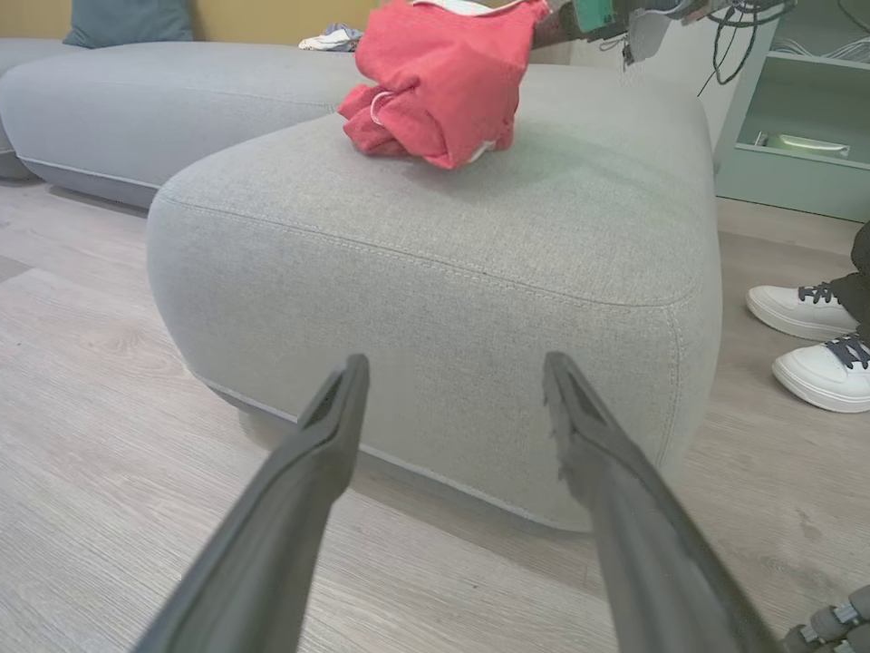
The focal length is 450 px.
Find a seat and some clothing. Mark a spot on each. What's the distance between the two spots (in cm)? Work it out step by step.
Seat: pixel (454, 246), depth: about 33.2 cm
Clothing: pixel (436, 81), depth: about 31.8 cm
Difference across the image: about 11.7 cm
Depth difference = 33.2 - 31.8 = 1.4 cm
Total distance = sqrt(difference across the image^2 + depth difference^2) = sqrt(11.7^2 + 1.4^2) = 11.8 cm
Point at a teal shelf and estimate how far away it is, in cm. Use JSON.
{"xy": [815, 181], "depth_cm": 133.6}
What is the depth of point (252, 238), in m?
0.381
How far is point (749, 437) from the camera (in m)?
0.638
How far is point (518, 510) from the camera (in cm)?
40.1
